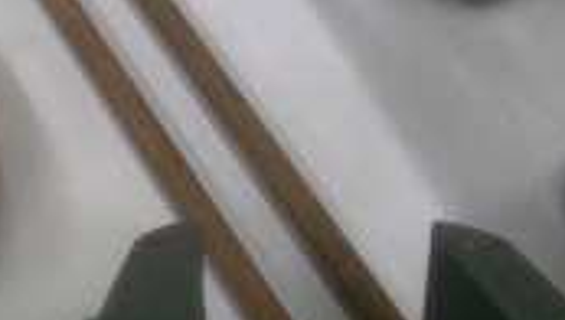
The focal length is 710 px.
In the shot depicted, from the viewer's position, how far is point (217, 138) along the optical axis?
13.6 cm

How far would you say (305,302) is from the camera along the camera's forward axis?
5.10 inches

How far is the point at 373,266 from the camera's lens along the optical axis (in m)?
0.13

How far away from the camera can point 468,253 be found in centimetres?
8.7

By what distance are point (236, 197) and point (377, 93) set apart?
34 mm

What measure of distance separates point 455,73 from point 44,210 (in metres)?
0.08

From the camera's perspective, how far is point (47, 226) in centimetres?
13.0

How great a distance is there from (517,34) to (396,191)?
0.04 metres

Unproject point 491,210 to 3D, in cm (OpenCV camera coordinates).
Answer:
(3.9, 1.0, 13.6)

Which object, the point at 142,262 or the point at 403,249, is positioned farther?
the point at 403,249

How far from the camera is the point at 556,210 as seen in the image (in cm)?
13.7

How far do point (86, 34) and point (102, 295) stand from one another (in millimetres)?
50

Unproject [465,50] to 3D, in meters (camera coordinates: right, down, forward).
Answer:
(0.035, -0.021, 0.142)

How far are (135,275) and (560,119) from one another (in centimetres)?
9.3

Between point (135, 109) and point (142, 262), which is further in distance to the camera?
point (135, 109)

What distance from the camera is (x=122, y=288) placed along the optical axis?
83mm

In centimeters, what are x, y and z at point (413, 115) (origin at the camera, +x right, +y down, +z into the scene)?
(2.5, -0.8, 13.9)

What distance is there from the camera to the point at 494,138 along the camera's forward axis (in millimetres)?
139

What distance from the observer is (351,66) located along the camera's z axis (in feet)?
0.46

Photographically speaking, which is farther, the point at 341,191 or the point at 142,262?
the point at 341,191
